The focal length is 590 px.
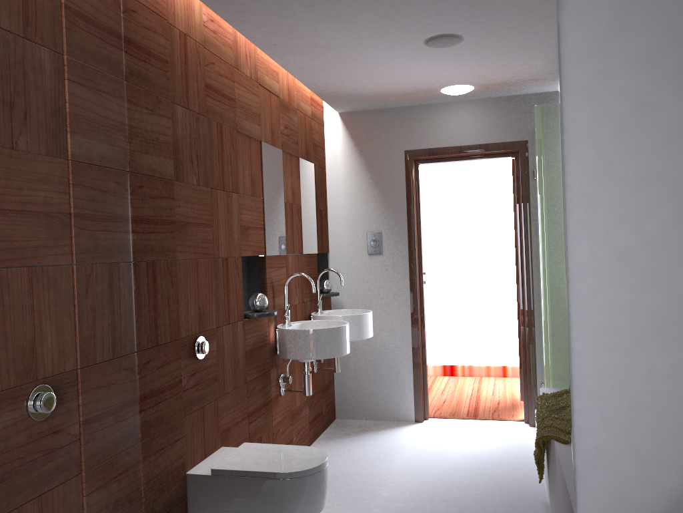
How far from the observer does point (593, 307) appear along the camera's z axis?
1.71 m

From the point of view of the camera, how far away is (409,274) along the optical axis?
6.01 feet

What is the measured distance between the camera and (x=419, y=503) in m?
1.84

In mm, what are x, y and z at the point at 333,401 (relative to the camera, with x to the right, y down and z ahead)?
(-25, 467, 1902)

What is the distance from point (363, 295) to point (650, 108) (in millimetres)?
987

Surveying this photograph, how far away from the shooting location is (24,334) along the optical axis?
63.3 inches

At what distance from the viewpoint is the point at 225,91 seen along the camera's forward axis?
1.98 m

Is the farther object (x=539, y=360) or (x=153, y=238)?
(x=153, y=238)

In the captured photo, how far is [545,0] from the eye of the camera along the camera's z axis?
67.4 inches

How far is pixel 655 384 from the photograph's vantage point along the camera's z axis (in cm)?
168

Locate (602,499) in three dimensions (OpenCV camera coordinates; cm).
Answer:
(76, 71, 172)

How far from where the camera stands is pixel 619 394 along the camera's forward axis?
1701mm

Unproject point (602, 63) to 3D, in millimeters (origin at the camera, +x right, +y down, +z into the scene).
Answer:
(749, -552, 1697)

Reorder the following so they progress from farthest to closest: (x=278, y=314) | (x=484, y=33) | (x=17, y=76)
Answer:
(x=278, y=314)
(x=484, y=33)
(x=17, y=76)

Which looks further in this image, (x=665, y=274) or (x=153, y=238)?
(x=153, y=238)

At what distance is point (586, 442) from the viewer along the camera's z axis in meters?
1.73

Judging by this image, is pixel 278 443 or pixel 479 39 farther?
pixel 278 443

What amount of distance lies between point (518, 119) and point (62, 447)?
5.40 feet

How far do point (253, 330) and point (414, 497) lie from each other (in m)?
0.74

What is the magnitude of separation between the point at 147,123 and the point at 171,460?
118 centimetres

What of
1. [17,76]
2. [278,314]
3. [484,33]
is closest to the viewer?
[17,76]

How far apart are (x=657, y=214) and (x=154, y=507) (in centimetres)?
189

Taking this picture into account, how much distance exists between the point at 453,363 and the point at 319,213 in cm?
63
